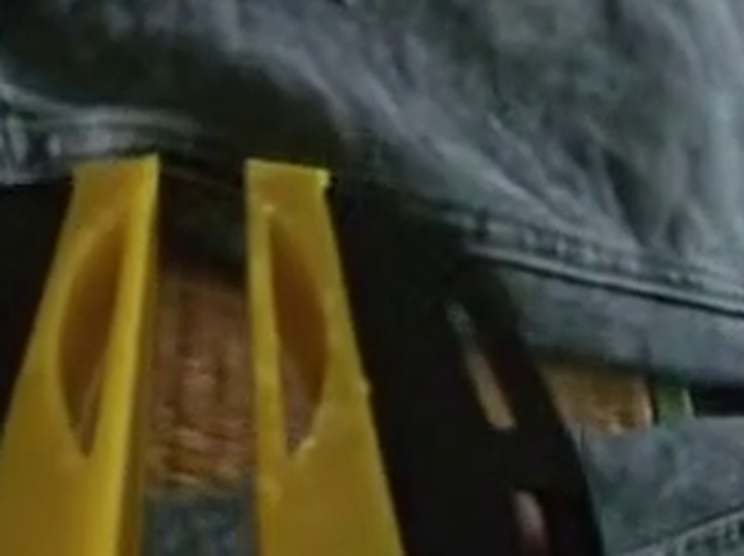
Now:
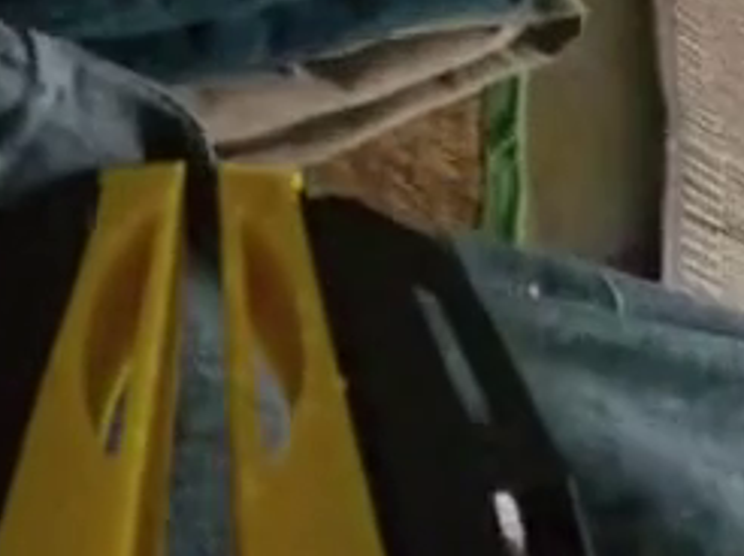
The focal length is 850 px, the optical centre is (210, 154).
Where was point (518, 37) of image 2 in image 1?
out of view
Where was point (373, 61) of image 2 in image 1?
out of view
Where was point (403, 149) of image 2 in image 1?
out of view
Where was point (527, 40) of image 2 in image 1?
out of view
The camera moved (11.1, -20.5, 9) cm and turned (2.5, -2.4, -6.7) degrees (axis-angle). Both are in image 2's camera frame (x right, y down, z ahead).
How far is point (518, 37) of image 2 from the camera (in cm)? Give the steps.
Same point in image 1: out of view, so can't triangulate
Depth by eye ≈ 32.0 cm
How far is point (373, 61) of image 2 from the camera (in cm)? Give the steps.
Same point in image 1: out of view, so can't triangulate
Depth by eye ≈ 28.0 cm
